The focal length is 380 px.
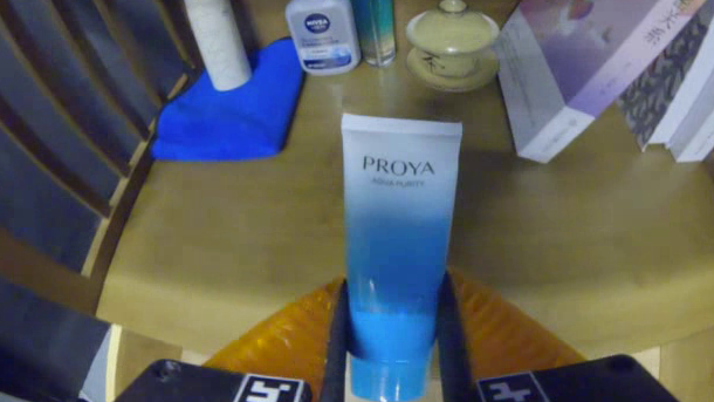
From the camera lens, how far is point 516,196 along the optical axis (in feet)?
0.834

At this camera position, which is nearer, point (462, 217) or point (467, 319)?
point (467, 319)

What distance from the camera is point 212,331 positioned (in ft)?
0.775

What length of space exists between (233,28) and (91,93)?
0.156 metres

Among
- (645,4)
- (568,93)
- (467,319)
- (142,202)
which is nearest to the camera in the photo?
(467,319)

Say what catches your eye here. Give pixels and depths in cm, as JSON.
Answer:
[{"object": "small pump bottle", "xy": [322, 33], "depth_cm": 30.6}, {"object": "blue tube", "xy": [398, 229], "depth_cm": 12.7}, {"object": "countertop", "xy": [599, 252], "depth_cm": 21.7}]

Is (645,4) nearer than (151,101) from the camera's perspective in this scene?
Yes

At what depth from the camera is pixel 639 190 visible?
0.761 ft

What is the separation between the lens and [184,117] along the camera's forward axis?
0.309 m

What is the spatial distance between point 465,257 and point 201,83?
0.315m

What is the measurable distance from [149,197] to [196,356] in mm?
167

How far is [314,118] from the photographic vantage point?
1.081ft

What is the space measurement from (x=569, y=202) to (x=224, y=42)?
0.339 meters

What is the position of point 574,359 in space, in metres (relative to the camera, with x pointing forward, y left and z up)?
(0.079, -0.054, -0.052)

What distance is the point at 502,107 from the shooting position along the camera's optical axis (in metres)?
0.301

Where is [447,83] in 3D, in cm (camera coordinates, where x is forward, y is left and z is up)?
(30.8, -7.9, 11.6)

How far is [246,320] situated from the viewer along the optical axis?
239mm

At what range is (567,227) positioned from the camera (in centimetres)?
23.3
